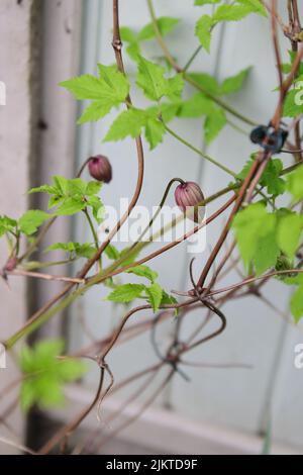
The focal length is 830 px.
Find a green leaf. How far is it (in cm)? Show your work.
Position in the image: (45, 374)
Edges: (26, 410), (61, 341)
Size in pixels = sqrt((61 - 26)^2 + (410 - 341)^2) = 77 px
Physical size ≈ 4.2 cm
Distance = focal length * physical size / size in pixels = 830 * 4.2 / 77 = 45.3 cm
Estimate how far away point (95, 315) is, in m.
0.53
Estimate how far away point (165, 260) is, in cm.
50.3
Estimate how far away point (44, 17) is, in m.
0.44
